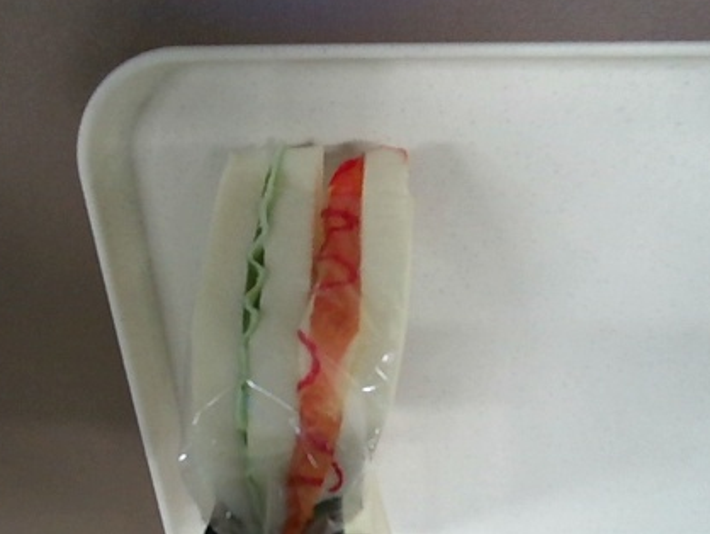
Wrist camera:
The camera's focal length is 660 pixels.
[INFO] the sandwich at (306, 310) distance from lens: 15.0 centimeters
[INFO] estimated depth of the cream-beige tray at (627, 310): 20.9 centimeters
[INFO] sensor-to-point at (439, 41) distance: 18.0 centimeters
[INFO] the point at (123, 133) vs the point at (22, 528) farther: The point at (22, 528)
